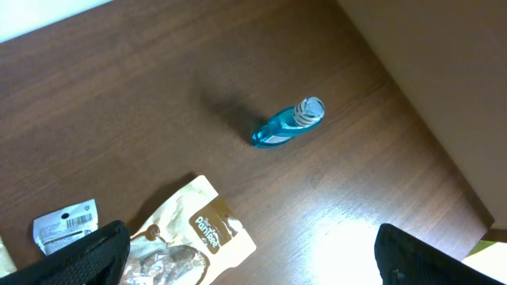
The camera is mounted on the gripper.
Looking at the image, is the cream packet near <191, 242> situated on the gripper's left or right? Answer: left
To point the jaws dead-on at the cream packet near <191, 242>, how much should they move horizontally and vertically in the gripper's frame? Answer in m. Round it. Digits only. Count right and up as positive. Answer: -0.09, -0.23
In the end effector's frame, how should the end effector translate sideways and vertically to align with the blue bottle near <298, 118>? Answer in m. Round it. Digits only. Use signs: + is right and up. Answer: 0.06, -0.04
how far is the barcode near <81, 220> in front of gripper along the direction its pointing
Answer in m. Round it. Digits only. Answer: 0.22
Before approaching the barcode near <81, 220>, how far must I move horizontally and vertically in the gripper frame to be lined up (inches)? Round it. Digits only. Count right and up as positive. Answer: -10, -7
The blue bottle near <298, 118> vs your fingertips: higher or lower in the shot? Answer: higher
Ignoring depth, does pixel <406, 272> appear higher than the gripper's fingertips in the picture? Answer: no
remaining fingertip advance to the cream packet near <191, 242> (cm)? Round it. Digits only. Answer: 21
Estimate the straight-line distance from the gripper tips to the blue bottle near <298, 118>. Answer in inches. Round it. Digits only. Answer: 10
